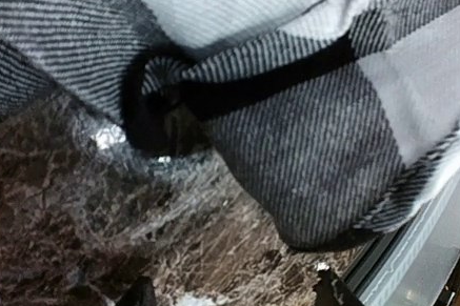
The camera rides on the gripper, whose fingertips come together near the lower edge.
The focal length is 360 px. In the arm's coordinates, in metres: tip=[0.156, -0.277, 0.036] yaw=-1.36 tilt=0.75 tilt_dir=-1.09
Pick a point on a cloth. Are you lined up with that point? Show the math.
Cloth: pixel (344, 4)
Spot straight below the gripper: (185, 252)
Error right in the image: about 0.001 m
Error up in the image: about 0.076 m
Image right, in the arm's axes = (cos(yaw), sin(yaw)) = (cos(-1.36), sin(-1.36)) = (0.209, -0.978)
Image up, in the arm's axes = (-sin(yaw), cos(yaw)) = (0.978, 0.209)
Move = error right * image right + error up * image up = 0.001 * (0.209, -0.978) + 0.076 * (0.978, 0.209) = (0.075, 0.015) m
Target = tip + move = (0.156, -0.277) + (0.075, 0.015) = (0.231, -0.262) m
Length of the move = sqrt(0.075^2 + 0.015^2) = 0.076 m
Lined up (within 0.02 m)? 0.076 >= 0.02, so no
